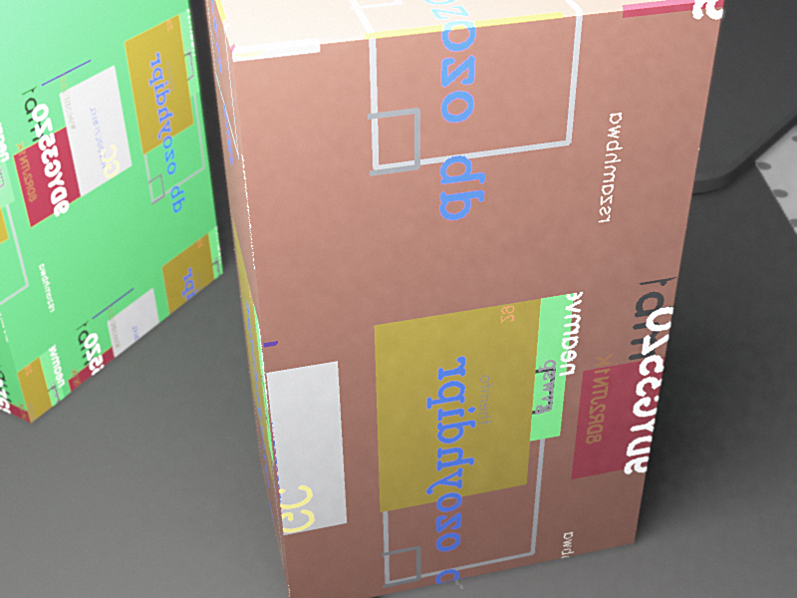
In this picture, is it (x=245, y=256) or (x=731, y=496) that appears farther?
(x=731, y=496)

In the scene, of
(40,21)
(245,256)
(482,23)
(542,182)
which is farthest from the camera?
(40,21)

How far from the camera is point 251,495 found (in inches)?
12.88

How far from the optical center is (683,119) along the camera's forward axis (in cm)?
23.2

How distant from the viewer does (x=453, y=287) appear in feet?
0.795

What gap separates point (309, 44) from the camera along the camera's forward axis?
0.663 ft

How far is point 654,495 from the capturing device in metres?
0.325

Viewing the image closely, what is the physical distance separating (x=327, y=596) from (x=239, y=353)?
0.114 metres

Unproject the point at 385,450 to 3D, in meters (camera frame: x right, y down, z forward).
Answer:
(-0.003, 0.036, 0.266)

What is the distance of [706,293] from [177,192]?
19.3 centimetres

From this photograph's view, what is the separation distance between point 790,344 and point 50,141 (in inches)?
9.85

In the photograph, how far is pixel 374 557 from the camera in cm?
28.7

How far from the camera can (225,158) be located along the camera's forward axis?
0.890 feet

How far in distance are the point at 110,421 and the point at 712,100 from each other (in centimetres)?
31.0

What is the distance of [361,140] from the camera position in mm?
216

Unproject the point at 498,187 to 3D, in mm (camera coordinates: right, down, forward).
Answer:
(21, -23, 230)

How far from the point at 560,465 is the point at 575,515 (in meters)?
0.021

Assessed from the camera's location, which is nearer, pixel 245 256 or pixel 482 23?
pixel 482 23

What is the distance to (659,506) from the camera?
322 mm

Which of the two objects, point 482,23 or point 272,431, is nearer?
point 482,23

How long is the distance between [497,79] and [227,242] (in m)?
0.239

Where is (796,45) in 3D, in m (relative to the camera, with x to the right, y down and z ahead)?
(0.199, -0.127, 0.558)

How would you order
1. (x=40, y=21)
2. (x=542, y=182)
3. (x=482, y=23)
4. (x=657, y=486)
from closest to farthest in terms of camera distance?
(x=482, y=23) < (x=542, y=182) < (x=40, y=21) < (x=657, y=486)
